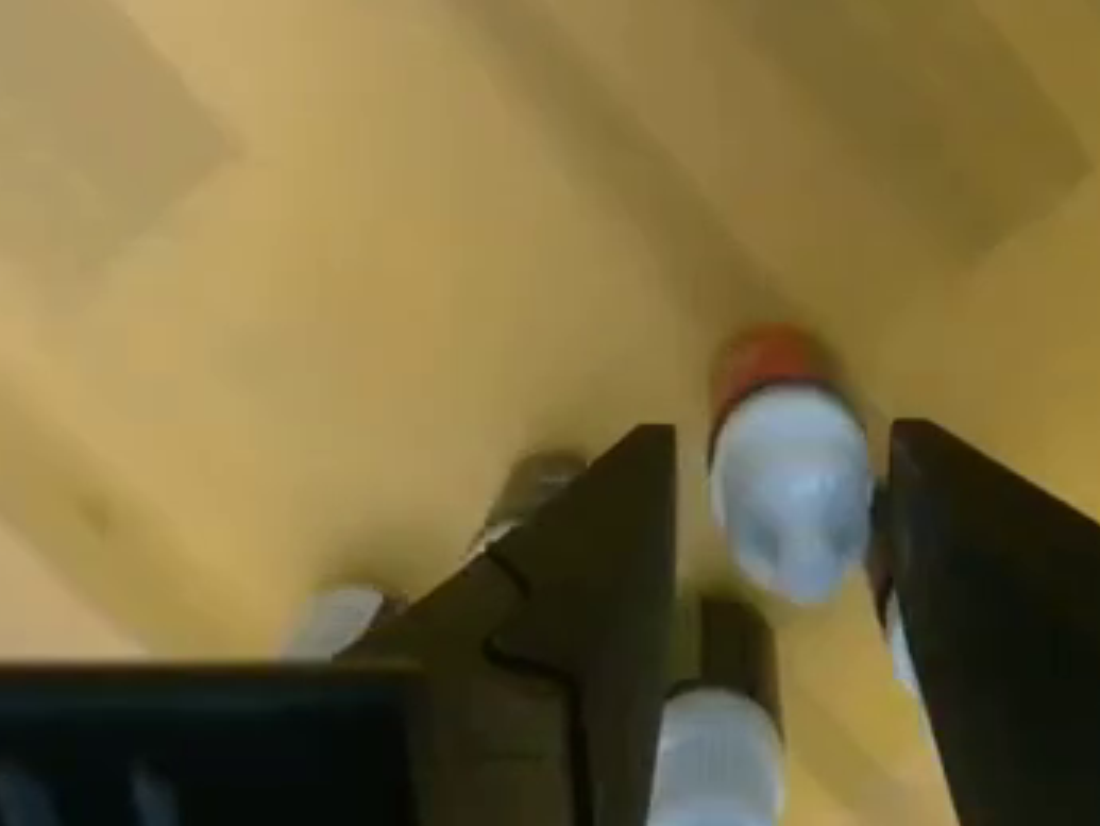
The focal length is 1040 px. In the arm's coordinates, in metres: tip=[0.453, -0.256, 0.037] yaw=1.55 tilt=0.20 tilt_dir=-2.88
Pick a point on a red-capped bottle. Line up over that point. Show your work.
Red-capped bottle: at (782, 476)
Spot straight below the gripper: (792, 474)
Gap right in the image ≈ -0.001 m
Gap up in the image ≈ 0.000 m
Image right, in the arm's axes = (cos(yaw), sin(yaw)) = (cos(1.55), sin(1.55)) = (0.021, 1.000)
Image up, in the arm's axes = (-sin(yaw), cos(yaw)) = (-1.000, 0.021)
Move = gap right * image right + gap up * image up = -0.001 * (0.021, 1.000) + 0.000 * (-1.000, 0.021) = (0.000, -0.001) m
New position = tip + move = (0.453, -0.256) + (0.000, -0.001) = (0.453, -0.257) m
Distance to move = sqrt(0.000^2 + (-0.001)^2) = 0.001 m
Lined up to begin with (within 0.02 m)? 0.001 < 0.02, so yes
